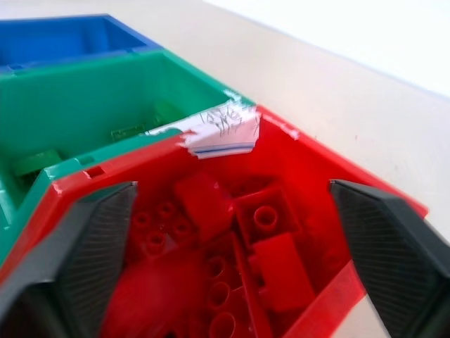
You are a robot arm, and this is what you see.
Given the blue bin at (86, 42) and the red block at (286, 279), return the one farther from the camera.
blue bin

